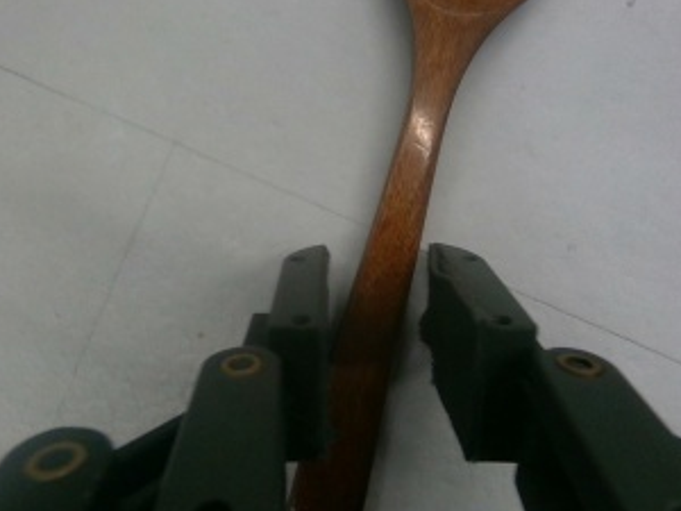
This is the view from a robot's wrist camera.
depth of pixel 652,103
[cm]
10.9 cm

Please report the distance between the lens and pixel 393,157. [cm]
9.8 cm

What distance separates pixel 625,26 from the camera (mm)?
109 mm

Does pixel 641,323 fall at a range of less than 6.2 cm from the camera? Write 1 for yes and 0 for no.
0

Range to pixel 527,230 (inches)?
4.3 in

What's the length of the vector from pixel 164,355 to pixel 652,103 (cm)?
12.1 cm

